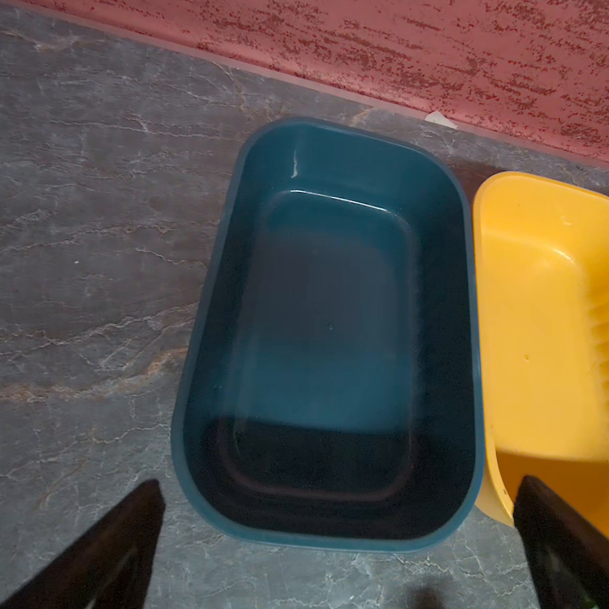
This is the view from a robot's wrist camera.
**How far ahead, along the approach direction, is the dark teal tub seen at (330, 331) from the gripper fingers? Use m.**
roughly 0.168 metres

**aligned with the dark teal tub seen at (330, 331) within 0.03 metres?**
no

